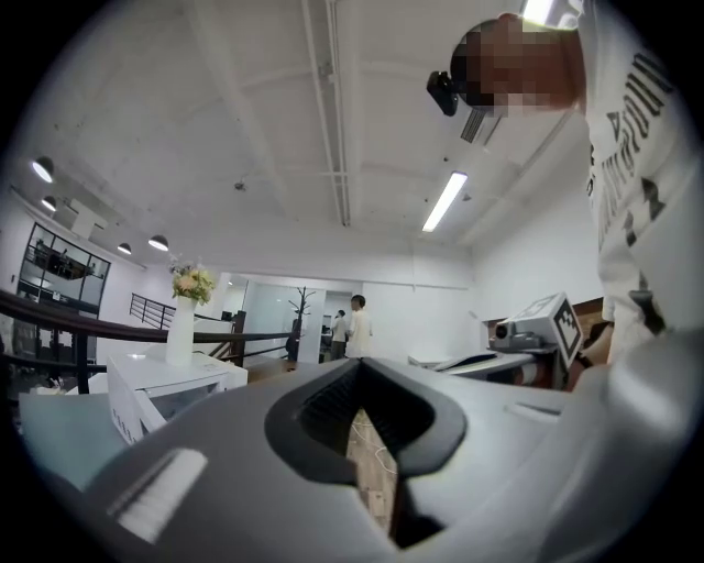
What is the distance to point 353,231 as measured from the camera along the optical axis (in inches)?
138.43

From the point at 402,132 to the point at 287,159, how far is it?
170.0 centimetres

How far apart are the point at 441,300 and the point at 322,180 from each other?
10.649ft

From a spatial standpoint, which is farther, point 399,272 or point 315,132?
point 399,272

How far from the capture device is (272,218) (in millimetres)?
3505

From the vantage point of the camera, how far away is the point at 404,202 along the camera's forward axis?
2.831 metres

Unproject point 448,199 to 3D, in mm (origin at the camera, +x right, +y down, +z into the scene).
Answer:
(1172, -996, 1840)

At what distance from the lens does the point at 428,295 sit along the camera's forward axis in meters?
3.253

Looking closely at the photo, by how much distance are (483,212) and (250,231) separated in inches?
192.63

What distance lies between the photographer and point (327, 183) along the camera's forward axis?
2.572m

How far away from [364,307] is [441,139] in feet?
9.810

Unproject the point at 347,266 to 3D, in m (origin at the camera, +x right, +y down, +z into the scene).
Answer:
(-0.187, -0.221, 3.340)

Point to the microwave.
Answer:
(164, 384)

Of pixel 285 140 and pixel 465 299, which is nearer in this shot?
pixel 285 140

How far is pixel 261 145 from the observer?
5.861 feet

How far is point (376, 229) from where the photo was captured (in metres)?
3.544

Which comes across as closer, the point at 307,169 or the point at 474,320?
the point at 307,169

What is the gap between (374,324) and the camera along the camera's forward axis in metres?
3.113
